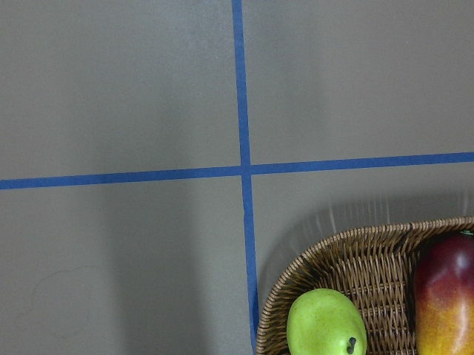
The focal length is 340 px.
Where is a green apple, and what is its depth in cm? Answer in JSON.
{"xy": [325, 325], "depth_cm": 27.6}
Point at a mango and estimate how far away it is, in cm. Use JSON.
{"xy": [445, 296], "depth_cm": 29.1}
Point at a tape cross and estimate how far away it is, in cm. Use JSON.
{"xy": [244, 169], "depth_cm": 35.3}
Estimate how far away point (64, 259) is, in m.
0.353
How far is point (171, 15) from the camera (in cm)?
35.3
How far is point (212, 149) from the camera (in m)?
0.353
